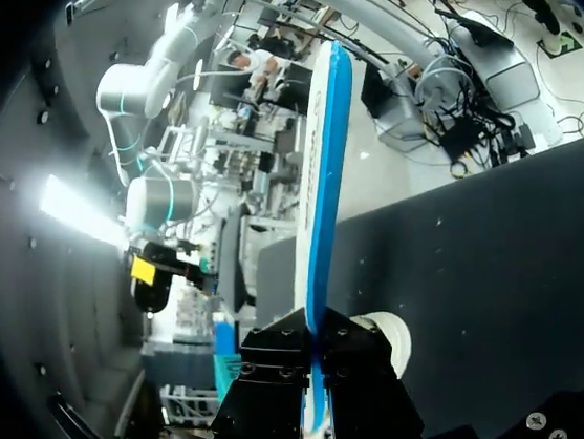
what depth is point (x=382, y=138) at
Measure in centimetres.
90.1 cm
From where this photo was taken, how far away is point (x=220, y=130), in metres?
1.941 m
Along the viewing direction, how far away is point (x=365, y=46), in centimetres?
92.2 cm
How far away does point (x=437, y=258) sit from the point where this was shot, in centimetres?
18.4 cm
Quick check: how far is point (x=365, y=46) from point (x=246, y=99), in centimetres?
138.2 cm
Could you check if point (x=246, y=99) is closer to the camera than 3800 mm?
yes
